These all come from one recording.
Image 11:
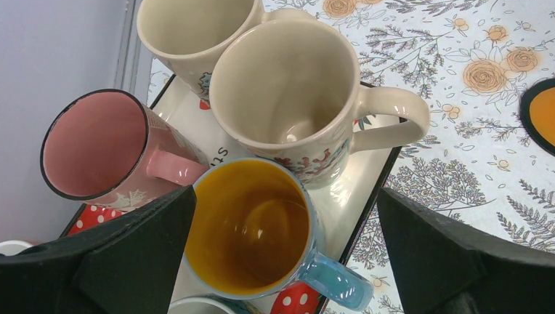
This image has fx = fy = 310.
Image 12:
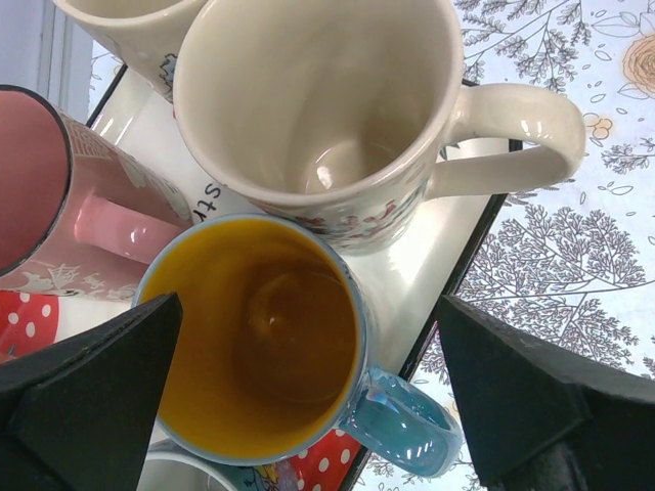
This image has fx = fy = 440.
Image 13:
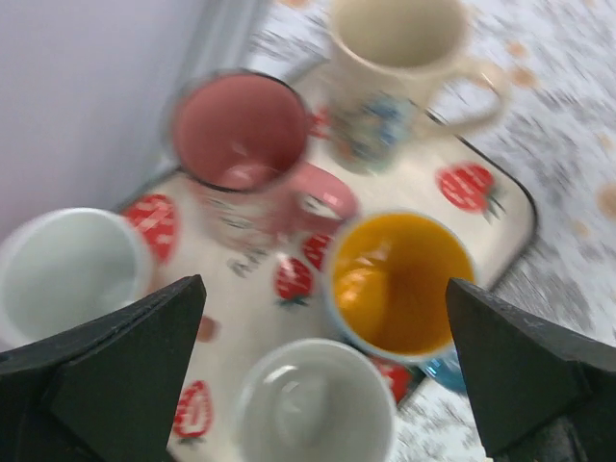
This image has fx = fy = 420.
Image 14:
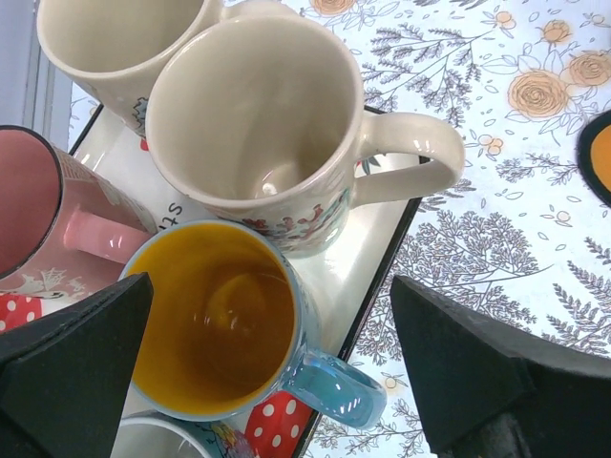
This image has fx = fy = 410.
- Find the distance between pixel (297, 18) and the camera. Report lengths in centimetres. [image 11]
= 20.0
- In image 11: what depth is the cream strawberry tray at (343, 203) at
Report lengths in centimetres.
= 28.9
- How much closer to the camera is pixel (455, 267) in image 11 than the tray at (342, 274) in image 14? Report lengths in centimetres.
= 20.3
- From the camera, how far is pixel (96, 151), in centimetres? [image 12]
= 18.8
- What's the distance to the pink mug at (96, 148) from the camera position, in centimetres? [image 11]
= 25.9
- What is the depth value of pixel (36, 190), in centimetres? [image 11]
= 33.2
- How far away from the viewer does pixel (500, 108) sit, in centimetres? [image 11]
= 29.1
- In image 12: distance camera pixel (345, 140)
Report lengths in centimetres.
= 26.2
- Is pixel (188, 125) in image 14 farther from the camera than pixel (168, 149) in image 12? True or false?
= False.
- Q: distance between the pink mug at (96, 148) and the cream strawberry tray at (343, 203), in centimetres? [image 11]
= 21.8
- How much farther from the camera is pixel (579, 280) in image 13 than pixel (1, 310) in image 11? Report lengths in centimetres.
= 28.9
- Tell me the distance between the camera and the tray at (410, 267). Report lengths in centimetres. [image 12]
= 25.5
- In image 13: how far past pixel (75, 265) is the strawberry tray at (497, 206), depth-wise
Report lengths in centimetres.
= 9.1
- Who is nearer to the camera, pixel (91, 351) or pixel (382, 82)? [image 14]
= pixel (91, 351)
